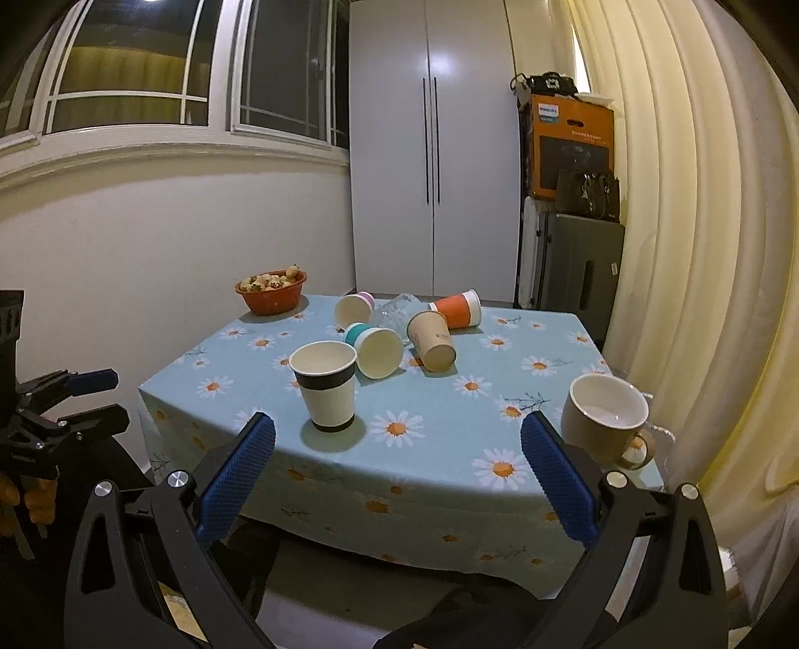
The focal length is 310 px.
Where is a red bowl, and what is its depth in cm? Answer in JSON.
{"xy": [264, 303], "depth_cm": 65.6}
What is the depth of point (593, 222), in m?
1.006
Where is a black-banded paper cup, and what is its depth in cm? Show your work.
Pixel: (323, 366)
Edge pixels: (316, 342), (349, 425)
Apparent size = √((349 - 316)² + (425 - 342)²) = 89 px
Real size ≈ 10.5 cm
Distance from the camera = focal length × real size / apparent size = 310 × 10.5 / 89 = 36.6 cm
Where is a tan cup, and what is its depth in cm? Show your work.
Pixel: (428, 332)
Edge pixels: (415, 350), (449, 333)
Apparent size = √((449 - 415)² + (350 - 333)²) = 38 px
Real size ≈ 5.6 cm
Distance from the camera = focal length × real size / apparent size = 310 × 5.6 / 38 = 45.7 cm
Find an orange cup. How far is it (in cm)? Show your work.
Pixel: (462, 309)
Edge pixels: (452, 296), (462, 327)
Apparent size = √((462 - 452)² + (327 - 296)²) = 33 px
Real size ≈ 6.2 cm
Distance from the camera = focal length × real size / apparent size = 310 × 6.2 / 33 = 58.2 cm
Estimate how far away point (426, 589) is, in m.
0.457
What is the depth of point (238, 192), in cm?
91.4
